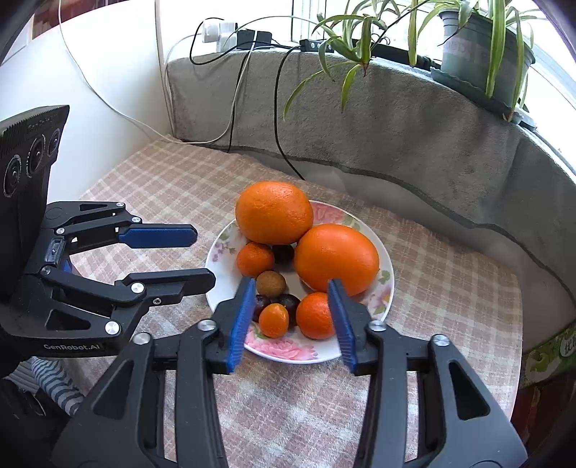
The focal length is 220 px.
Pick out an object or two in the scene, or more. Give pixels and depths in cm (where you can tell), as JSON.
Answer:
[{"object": "tiny orange", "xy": [274, 320], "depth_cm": 15.9}, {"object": "floral plate", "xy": [288, 351], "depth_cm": 15.1}, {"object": "brown longan", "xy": [271, 283], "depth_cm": 19.1}, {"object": "potted spider plant", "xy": [482, 61]}]

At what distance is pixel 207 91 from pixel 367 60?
0.334m

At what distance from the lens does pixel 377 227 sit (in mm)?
281

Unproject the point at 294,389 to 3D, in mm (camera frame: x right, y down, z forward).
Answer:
(4, 135, 149)

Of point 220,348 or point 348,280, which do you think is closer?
point 220,348

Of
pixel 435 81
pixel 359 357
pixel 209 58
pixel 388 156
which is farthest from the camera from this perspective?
pixel 209 58

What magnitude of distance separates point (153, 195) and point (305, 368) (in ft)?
1.099

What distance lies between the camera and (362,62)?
13.6cm

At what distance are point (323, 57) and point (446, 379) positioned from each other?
0.204m

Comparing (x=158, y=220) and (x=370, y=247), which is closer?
(x=370, y=247)

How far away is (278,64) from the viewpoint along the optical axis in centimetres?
25.7

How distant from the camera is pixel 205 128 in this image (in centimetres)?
42.2

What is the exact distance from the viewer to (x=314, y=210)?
0.839 feet

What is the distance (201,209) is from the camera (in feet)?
0.972

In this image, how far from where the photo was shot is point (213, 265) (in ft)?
0.654

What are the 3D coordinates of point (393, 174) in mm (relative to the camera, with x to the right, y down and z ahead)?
(147, -74, 284)

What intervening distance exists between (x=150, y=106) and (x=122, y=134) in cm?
9.4

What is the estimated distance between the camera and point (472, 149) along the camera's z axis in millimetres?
181
